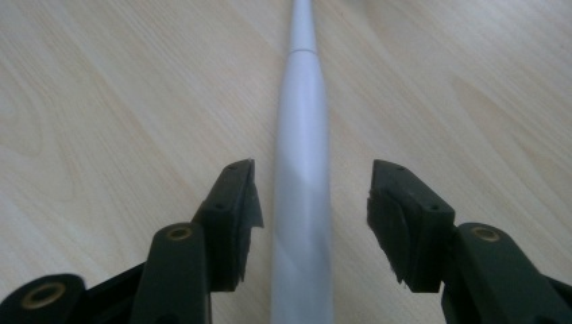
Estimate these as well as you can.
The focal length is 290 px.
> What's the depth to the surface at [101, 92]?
About 16 cm
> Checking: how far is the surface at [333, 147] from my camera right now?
About 15 cm
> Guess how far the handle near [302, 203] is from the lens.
About 12 cm
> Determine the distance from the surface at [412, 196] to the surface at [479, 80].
About 13 cm
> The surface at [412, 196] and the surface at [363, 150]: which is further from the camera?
The surface at [363, 150]
